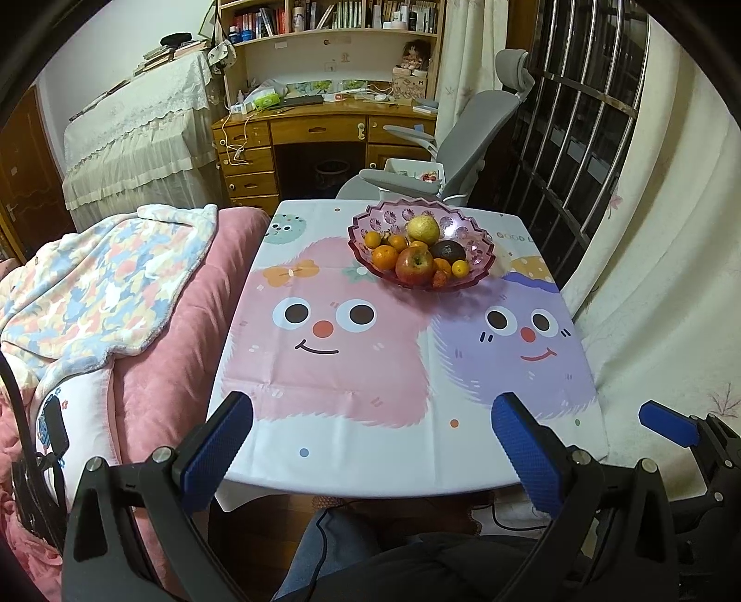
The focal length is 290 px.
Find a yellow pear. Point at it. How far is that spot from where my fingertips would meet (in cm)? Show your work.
Where the fingertips would meet: at (368, 388), depth ≈ 13.1 cm
Yellow pear: at (422, 228), depth ≈ 52.3 cm
Forward = object depth − fingertip depth = 52.3 − 13.1 = 39.2 cm
Right of the fingertips ≈ 10.2 cm
Down from the fingertips ≈ -19.8 cm
Distance = √(forward² + right² + down²) = √(39.2² + 10.2² + (-19.8)²) = 45.1 cm
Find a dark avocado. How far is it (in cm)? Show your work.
Location: (448, 250)
Edges: (432, 245), (466, 257)
Apparent size = √((466 − 432)² + (257 − 245)²) = 36 px
True size ≈ 6.7 cm
Depth = focal length × true size / apparent size = 290 × 6.7 / 36 = 54.0 cm
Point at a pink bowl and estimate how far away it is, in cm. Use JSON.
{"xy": [481, 273], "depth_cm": 45.4}
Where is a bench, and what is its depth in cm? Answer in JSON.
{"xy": [393, 444], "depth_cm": 35.6}
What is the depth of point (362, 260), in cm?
46.2
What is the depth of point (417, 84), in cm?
124.5
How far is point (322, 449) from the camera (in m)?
0.35
